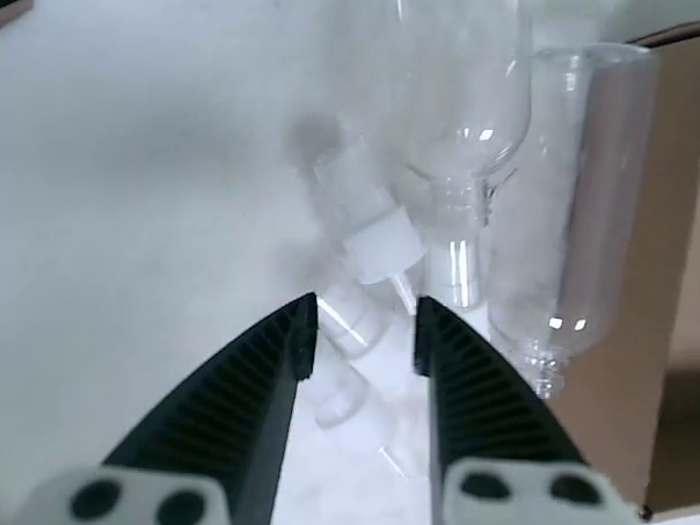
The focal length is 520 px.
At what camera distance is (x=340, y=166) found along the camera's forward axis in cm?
17.0

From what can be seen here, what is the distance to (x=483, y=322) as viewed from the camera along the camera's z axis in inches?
7.94

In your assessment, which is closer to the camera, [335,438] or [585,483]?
[585,483]

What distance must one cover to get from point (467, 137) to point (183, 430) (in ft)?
0.445

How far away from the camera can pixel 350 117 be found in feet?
0.592

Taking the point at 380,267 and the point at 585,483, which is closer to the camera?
the point at 585,483

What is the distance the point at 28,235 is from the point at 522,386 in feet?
0.500

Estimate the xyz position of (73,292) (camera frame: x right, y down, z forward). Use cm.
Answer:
(-9.0, 1.0, 17.4)

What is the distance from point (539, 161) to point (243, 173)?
0.351ft

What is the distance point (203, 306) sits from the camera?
0.603 ft

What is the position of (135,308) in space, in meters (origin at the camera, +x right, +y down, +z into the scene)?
(-0.073, 0.016, 0.180)

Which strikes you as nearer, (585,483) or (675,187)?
(585,483)

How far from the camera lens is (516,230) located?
196 mm

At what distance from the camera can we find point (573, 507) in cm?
7.3

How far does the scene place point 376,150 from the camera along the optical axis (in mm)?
183

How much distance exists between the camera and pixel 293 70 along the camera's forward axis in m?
0.173

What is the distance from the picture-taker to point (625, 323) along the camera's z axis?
0.193 meters

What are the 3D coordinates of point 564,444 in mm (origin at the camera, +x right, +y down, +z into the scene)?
(36, 30, 86)

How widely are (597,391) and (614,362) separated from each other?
14 mm

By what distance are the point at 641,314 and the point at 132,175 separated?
181mm

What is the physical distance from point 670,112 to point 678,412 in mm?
135
